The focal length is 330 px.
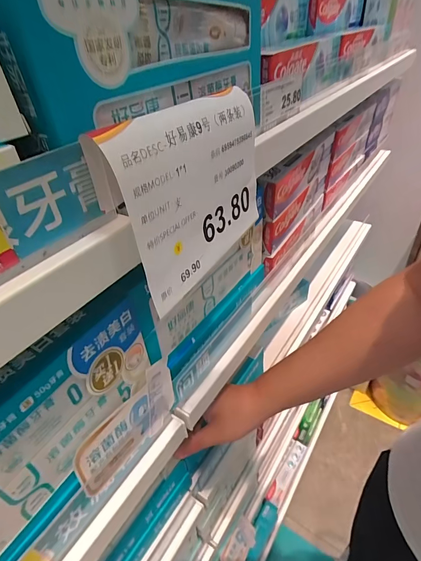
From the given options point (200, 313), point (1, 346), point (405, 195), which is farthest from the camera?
point (405, 195)

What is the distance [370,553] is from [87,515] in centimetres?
102.5

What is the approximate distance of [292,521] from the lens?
1146 millimetres

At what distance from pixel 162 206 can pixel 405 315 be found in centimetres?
31.6

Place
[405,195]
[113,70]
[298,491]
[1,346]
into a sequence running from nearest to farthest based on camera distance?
[1,346] → [113,70] → [405,195] → [298,491]

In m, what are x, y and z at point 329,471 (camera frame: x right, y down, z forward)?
(0.451, 0.724, 1.251)

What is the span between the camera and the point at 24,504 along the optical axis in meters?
0.22

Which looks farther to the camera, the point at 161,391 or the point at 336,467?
the point at 336,467

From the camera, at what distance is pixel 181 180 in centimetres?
20.0

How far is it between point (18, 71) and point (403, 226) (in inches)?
46.41

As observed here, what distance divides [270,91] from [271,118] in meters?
0.02

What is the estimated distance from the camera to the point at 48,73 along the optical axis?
6.05 inches

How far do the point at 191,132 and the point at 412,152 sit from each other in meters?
0.97

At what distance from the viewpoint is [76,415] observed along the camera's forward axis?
0.24m

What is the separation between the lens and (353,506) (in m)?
1.14

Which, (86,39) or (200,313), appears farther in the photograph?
(200,313)

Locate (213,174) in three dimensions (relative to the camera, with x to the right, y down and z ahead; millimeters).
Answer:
(2, -72, 225)

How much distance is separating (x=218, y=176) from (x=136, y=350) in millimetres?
156

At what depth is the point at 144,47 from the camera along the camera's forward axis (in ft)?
0.62

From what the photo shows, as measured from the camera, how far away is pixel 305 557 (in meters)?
1.09

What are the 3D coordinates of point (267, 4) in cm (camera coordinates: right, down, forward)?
(6.3, -30.8, 36.9)

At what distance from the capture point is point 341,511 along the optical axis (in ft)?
3.74

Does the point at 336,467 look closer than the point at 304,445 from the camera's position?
No
